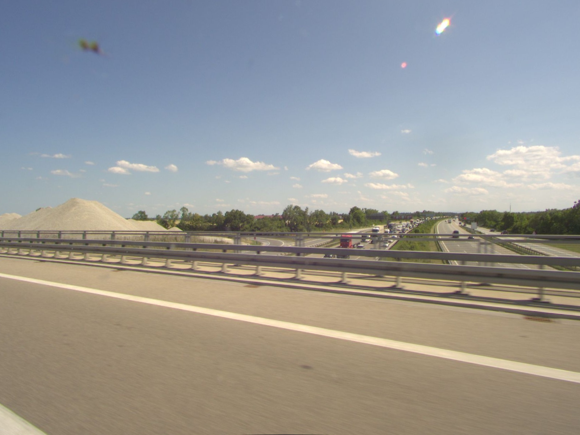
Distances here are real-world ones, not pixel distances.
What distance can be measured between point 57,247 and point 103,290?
9932 mm

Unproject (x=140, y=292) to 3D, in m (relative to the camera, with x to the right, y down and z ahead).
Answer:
(-3.49, 1.68, 8.19)

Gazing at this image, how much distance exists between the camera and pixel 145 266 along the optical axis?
12.4m

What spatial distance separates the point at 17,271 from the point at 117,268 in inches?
122

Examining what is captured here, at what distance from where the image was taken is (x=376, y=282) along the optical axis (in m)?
8.74

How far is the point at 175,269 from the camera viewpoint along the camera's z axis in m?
11.6

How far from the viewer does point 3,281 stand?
31.6 feet

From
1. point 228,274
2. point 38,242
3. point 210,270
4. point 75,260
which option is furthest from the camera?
point 38,242

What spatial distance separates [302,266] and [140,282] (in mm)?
4462

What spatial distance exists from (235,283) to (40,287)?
484cm

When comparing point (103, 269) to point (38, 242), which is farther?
point (38, 242)

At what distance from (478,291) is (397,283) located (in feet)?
5.41

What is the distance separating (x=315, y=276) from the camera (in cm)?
979

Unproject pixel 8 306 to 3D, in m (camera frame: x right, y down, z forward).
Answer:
(-5.34, 1.63, 6.61)

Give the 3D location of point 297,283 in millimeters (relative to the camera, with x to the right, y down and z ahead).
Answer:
(192, 1607, 8931)

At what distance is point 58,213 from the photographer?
2984 inches

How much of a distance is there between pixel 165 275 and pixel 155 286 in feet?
6.77

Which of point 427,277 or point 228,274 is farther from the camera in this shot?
point 228,274

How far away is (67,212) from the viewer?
75628 millimetres

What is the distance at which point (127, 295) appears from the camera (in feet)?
25.7

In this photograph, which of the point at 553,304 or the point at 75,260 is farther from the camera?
the point at 75,260

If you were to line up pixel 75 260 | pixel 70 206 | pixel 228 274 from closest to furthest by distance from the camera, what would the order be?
1. pixel 228 274
2. pixel 75 260
3. pixel 70 206

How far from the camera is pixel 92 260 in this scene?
1469 cm
